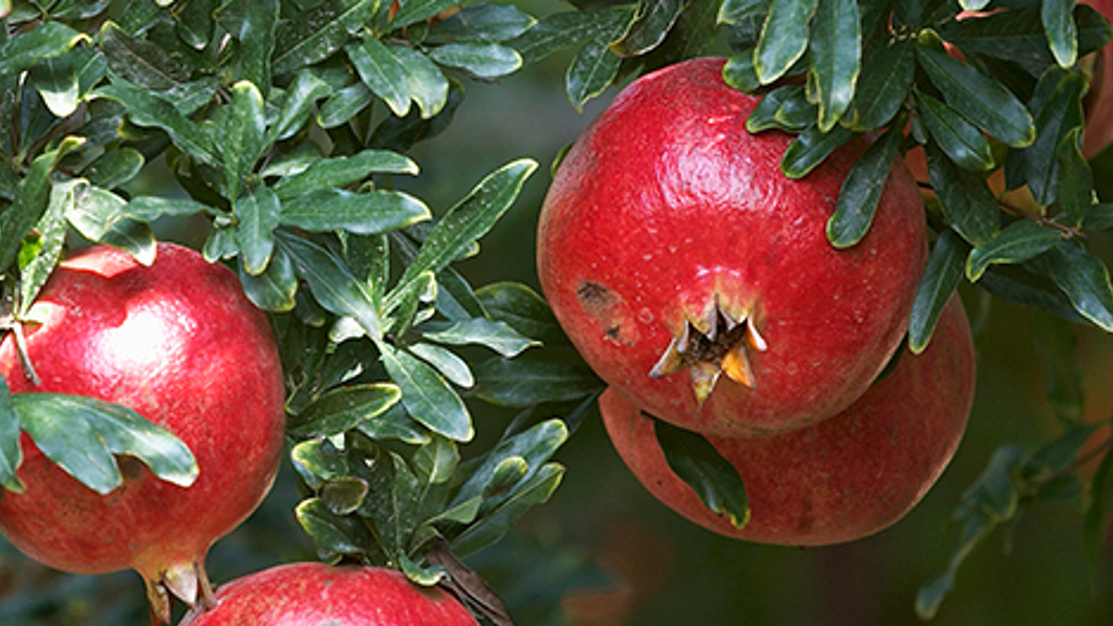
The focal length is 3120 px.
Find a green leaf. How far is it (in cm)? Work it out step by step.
Pixel: (100, 439)
Edge pixels: (15, 409), (195, 470)
Apparent size = √((195 - 15)² + (470 - 409)²) = 190 px
Physical size ≈ 4.8 cm
Distance = focal length × physical size / apparent size = 3120 × 4.8 / 190 = 78.8 cm
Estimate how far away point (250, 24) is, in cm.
85.0
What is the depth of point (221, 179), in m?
0.849
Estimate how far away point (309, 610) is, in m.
0.811
